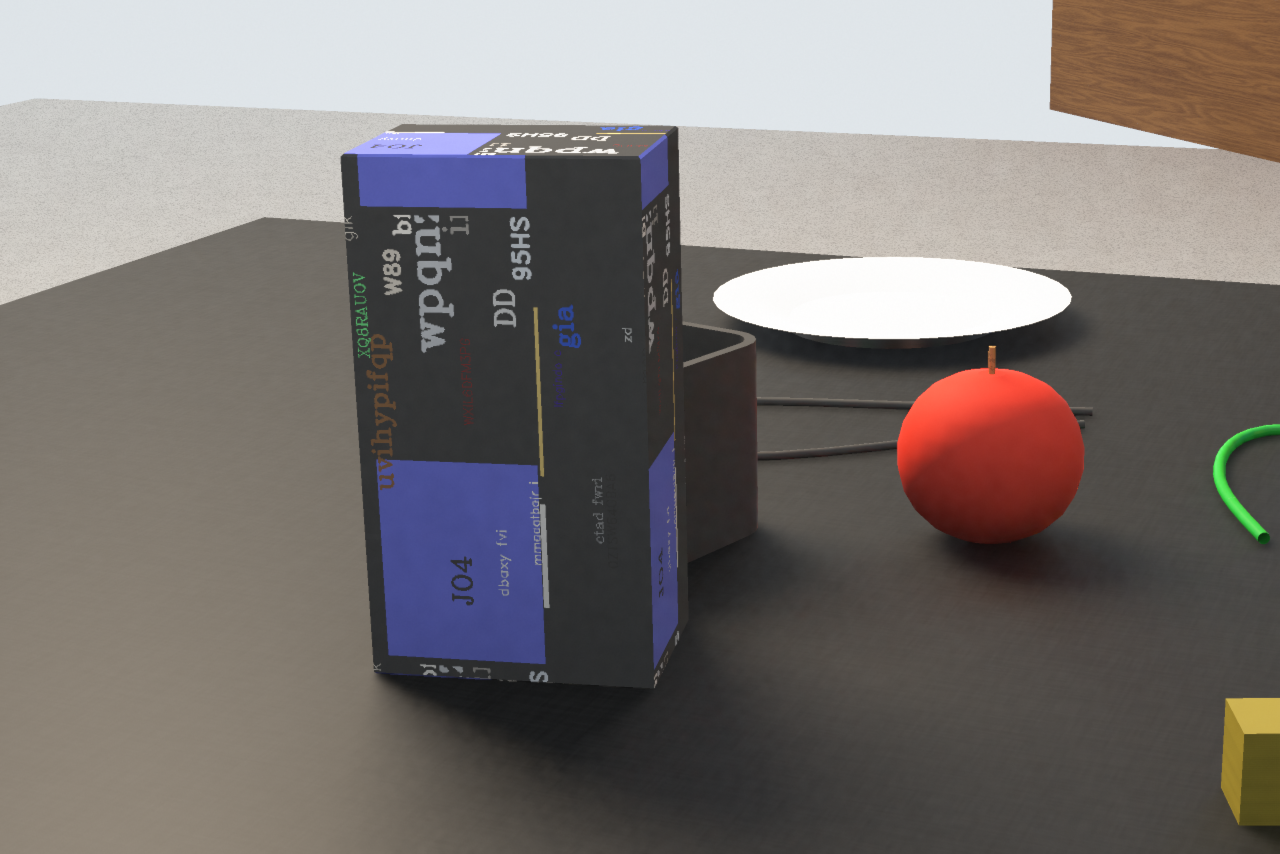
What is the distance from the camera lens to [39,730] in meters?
0.68

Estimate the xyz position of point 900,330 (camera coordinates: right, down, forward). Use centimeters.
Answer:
(13.2, -4.9, 111.1)

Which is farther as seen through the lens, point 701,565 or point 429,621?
point 701,565

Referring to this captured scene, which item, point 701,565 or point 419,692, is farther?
point 701,565

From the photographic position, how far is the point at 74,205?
5.09 m

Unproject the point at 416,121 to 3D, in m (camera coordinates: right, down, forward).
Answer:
(-0.631, -0.863, 6.202)

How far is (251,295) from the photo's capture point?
1.24 metres

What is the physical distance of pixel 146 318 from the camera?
3.926 feet

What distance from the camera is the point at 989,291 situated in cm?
116.9

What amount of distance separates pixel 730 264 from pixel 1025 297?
209 millimetres

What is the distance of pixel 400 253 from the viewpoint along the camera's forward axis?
668mm

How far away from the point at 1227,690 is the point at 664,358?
0.20m

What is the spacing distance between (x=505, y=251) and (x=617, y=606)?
0.383 feet

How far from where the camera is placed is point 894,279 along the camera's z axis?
47.33 inches

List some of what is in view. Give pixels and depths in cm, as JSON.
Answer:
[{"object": "box", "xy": [520, 399], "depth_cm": 67.4}]

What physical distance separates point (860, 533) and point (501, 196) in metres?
0.24

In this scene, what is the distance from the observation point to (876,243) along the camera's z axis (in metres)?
4.45
